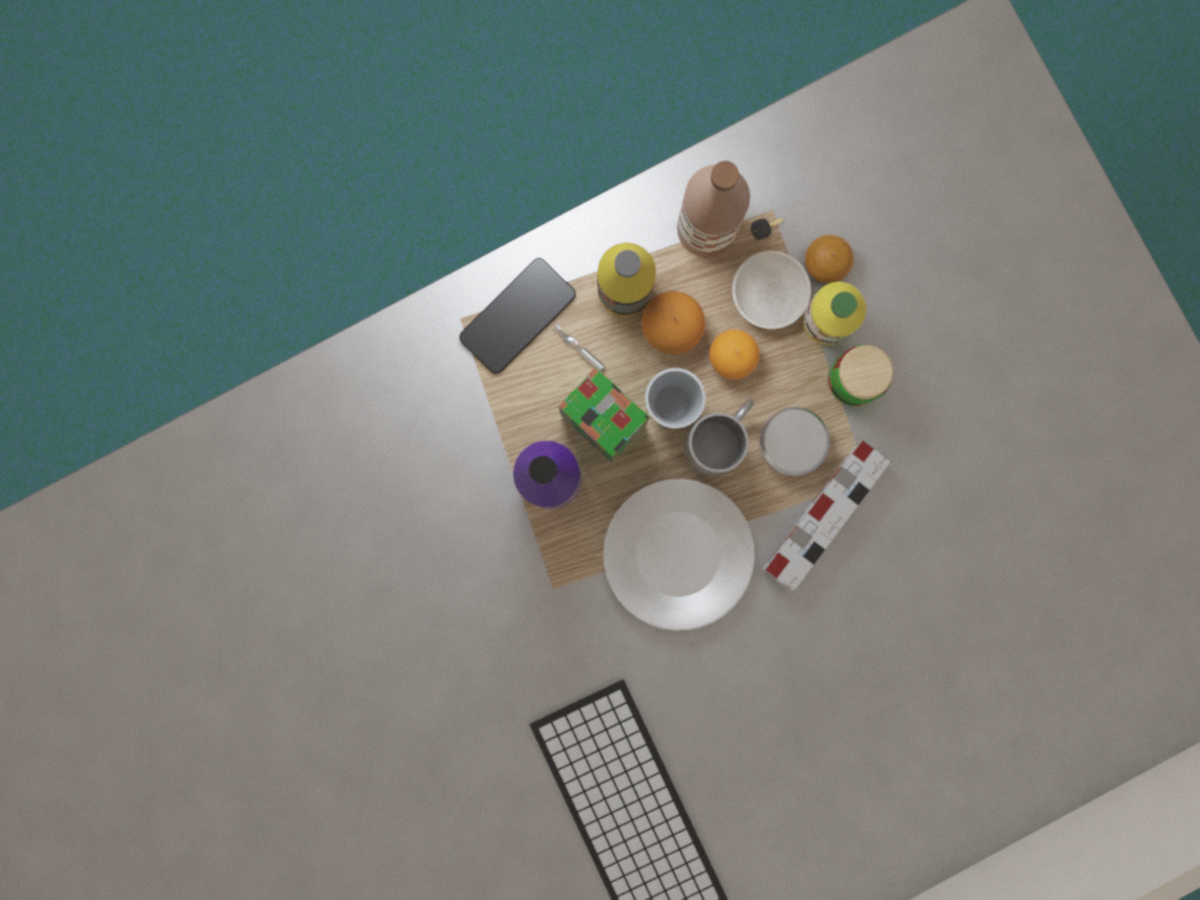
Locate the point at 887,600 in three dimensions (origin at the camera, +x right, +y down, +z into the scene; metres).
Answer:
(0.360, 0.189, 1.986)

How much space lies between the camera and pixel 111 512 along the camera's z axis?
78.42 inches

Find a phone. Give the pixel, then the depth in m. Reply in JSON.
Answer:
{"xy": [517, 315], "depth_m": 1.996}

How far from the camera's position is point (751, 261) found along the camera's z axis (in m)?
1.985

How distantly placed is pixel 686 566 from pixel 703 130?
1096 millimetres

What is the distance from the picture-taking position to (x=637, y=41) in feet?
9.258

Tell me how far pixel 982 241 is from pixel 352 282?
1214 mm

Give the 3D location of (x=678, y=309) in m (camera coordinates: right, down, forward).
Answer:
(0.096, -0.171, 1.933)

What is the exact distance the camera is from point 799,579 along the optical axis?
1.949 metres

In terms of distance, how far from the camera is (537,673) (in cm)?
198.1

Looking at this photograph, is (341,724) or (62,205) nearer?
(341,724)

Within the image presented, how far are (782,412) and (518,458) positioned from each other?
1.183 ft

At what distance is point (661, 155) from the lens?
9.223 feet

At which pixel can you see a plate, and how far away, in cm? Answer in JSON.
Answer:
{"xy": [678, 554], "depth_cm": 198.5}

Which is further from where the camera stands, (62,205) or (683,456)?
(62,205)

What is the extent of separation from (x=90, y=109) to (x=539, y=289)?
1231 mm

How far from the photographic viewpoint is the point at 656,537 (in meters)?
1.986

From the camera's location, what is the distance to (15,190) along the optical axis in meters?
2.808
